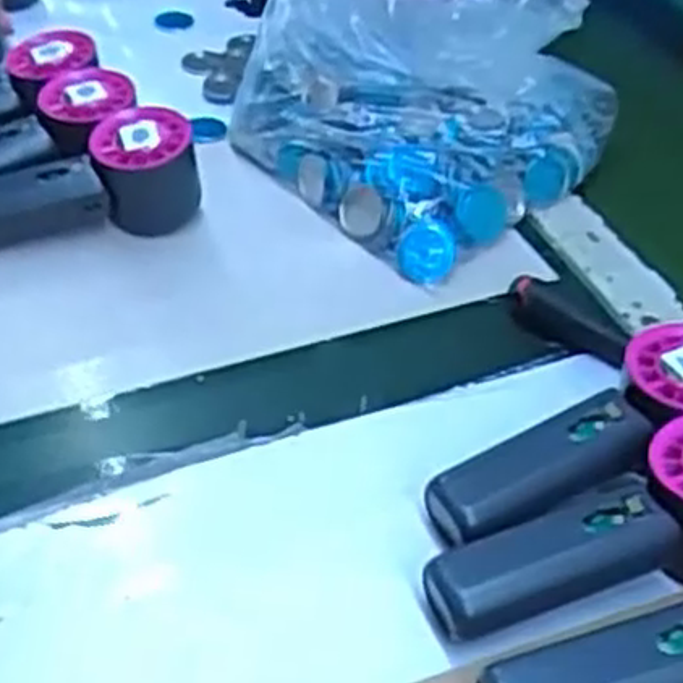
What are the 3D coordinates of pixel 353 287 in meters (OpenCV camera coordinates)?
(0.006, -0.029, 0.614)

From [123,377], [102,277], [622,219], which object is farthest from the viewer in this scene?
[622,219]

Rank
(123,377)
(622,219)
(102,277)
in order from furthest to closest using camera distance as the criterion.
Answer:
(622,219), (102,277), (123,377)

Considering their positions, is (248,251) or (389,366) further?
(248,251)

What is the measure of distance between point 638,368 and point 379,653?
7.06 inches

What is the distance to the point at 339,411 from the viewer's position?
540 mm

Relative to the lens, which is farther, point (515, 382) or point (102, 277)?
point (102, 277)

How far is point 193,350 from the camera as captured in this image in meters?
0.568

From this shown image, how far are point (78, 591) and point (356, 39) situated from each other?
14.94 inches

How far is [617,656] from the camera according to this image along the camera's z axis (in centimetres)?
39.9

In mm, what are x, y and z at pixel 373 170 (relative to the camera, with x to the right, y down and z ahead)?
(18, -97, 645)

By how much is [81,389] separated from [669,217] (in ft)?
1.242

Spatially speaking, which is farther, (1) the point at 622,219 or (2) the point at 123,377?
(1) the point at 622,219

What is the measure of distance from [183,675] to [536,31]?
0.464 meters

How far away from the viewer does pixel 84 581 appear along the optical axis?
1.510 feet

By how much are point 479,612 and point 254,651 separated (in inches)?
3.62

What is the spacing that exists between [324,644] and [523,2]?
449 mm

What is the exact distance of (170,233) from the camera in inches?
25.74

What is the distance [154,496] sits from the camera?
49.8 centimetres

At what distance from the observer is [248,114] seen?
731mm

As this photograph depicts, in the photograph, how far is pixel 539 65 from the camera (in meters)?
0.690

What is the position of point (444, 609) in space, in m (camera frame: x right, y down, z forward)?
(0.041, 0.108, 0.432)

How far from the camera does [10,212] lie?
0.628m
